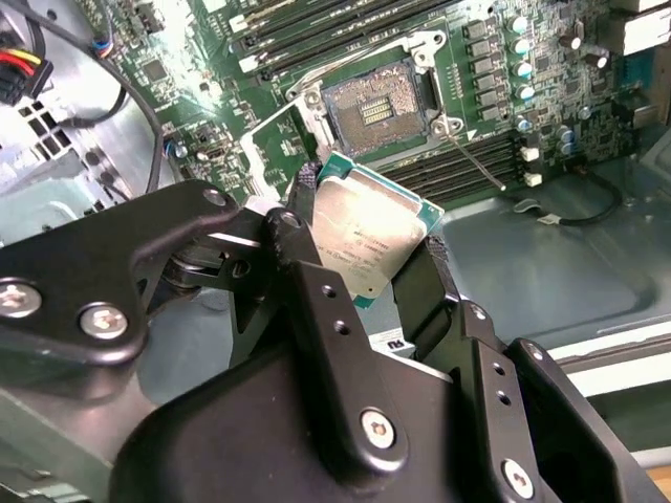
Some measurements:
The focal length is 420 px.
Please compare pixel 252,409 and pixel 538,432 and say which is nearer to the camera.
1: pixel 538,432
2: pixel 252,409
=> 2
Depth to pixel 126,170, please.
1: 58.6 cm
2: 31.0 cm
3: 110.8 cm
4: 16.4 cm
=> 2
distance from camera to pixel 553,103?
1: 49.7 cm
2: 26.8 cm
=> 2
Please tell me the depth of pixel 340,242 as seen from the camera.
1: 4.9 cm
2: 14.9 cm
3: 8.5 cm
=> 2
What's the range from the camera to pixel 29,265?
1: 6.3 cm
2: 4.0 cm
=> 1
Length of the straight line joining pixel 538,432 and pixel 252,409?
1: 7.5 cm
2: 3.6 cm
3: 15.5 cm
4: 31.9 cm
=> 1
